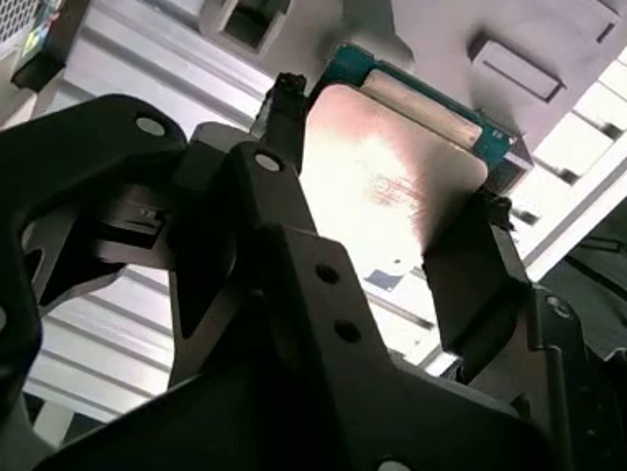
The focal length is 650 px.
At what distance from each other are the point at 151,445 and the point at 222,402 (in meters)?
0.01

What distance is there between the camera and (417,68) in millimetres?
380

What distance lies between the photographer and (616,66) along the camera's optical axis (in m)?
0.38

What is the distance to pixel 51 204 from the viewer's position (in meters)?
0.08

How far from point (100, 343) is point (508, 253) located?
1.541 ft

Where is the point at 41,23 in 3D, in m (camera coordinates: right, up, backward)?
(-0.144, 0.112, -0.344)

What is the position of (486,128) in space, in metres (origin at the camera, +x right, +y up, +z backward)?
(0.037, 0.023, -0.139)

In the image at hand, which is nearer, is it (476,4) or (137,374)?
(476,4)

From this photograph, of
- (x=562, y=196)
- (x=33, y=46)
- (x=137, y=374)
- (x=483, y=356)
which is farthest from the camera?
(x=137, y=374)

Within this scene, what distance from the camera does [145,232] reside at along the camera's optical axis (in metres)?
0.11

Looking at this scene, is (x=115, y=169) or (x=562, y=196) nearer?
(x=115, y=169)

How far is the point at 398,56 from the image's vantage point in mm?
236

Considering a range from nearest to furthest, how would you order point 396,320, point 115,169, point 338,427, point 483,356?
point 338,427 → point 115,169 → point 483,356 → point 396,320

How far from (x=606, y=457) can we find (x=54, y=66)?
369mm

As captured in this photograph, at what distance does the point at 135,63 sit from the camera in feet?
1.30

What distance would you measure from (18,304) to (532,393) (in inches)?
2.76

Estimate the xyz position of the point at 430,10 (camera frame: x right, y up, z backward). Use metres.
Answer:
(0.066, 0.126, -0.360)

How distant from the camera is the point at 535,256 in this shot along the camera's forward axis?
46.5 cm

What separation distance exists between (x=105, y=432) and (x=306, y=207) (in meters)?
0.05

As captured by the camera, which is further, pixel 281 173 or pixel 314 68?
pixel 314 68

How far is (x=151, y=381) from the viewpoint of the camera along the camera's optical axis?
0.57 meters

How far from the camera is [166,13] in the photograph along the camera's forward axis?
1.237 ft

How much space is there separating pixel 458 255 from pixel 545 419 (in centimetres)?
6.1
